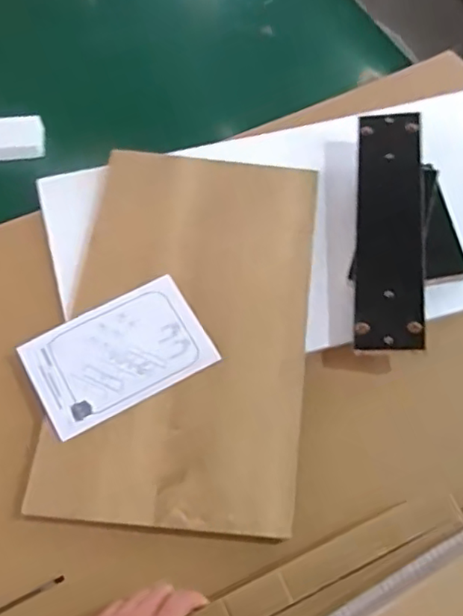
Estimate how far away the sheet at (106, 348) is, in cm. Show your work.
Endpoints: (37, 396), (194, 312)
Real span ≈ 21.9 cm
Span in pixels = √((194 - 37)² + (396 - 312)²) = 178 px
Focal length ≈ 590 px
Depth = focal length · real span / span in pixels = 590 · 21.9 / 178 = 72.6 cm
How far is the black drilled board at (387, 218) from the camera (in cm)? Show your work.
Endpoints: (387, 115), (387, 351)
Real span ≈ 31.5 cm
Span in pixels = 351 - 115 = 236 px
Depth = focal length · real span / span in pixels = 590 · 31.5 / 236 = 78.8 cm
